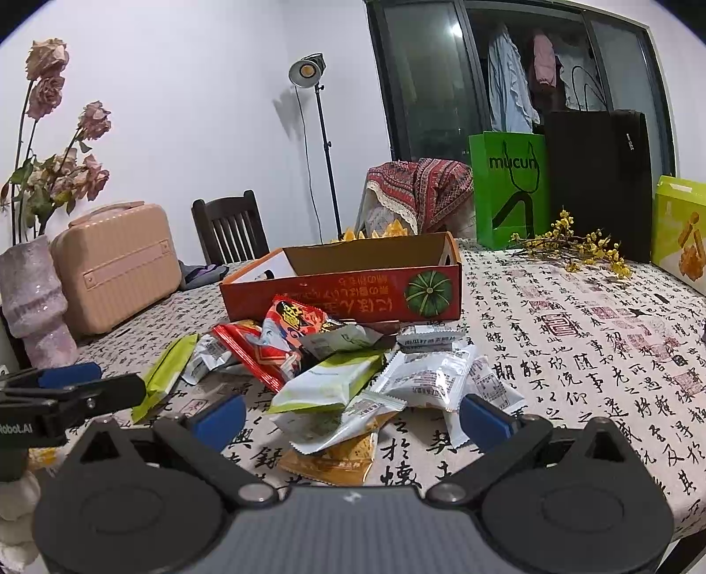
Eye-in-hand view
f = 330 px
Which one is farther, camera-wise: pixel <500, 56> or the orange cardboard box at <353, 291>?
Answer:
Pixel <500, 56> is the more distant one.
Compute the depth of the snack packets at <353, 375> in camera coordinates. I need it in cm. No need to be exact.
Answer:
The depth is 24 cm.
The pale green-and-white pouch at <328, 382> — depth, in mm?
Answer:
Roughly 223 mm.
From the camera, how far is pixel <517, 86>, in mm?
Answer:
Roughly 1945 mm.
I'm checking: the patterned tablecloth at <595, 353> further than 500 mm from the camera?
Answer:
no
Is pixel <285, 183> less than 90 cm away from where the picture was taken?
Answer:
no
